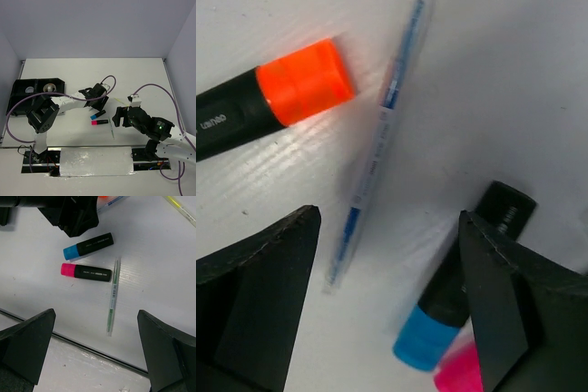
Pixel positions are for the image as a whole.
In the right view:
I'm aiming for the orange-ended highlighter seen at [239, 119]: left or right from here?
left
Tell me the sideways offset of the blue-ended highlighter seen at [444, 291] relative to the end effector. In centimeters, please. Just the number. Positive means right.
2.7
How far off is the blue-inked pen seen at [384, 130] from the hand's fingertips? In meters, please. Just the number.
0.040
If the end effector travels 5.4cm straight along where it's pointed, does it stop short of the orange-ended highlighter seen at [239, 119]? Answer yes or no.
No
